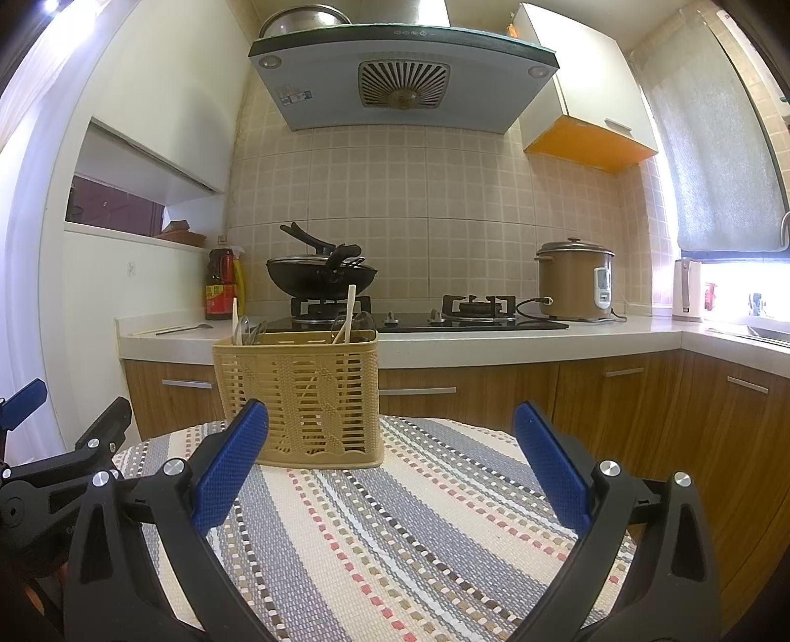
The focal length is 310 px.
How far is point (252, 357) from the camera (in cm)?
28.5
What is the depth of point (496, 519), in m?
0.213
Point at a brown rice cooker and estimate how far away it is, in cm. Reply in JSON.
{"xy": [574, 270], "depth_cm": 79.0}
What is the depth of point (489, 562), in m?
0.166
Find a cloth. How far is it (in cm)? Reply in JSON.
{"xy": [445, 542], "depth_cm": 19.4}
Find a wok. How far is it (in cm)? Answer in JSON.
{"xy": [322, 275], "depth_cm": 69.0}
